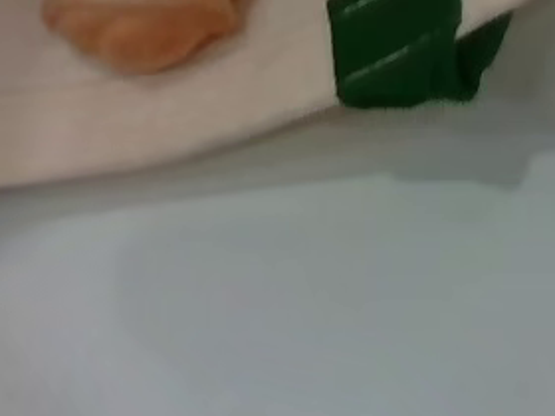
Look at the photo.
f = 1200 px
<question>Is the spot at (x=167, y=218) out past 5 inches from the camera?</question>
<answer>Yes</answer>
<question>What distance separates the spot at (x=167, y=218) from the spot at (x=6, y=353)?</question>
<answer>2.2 inches</answer>
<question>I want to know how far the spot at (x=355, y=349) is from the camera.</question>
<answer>11.4 inches</answer>
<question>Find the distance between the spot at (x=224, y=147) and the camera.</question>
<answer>12.9 inches</answer>
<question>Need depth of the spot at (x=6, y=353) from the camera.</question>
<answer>12.5 inches</answer>
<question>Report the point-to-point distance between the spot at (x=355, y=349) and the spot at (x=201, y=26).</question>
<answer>3.8 inches</answer>
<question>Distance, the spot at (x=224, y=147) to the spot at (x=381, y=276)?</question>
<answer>2.4 inches</answer>
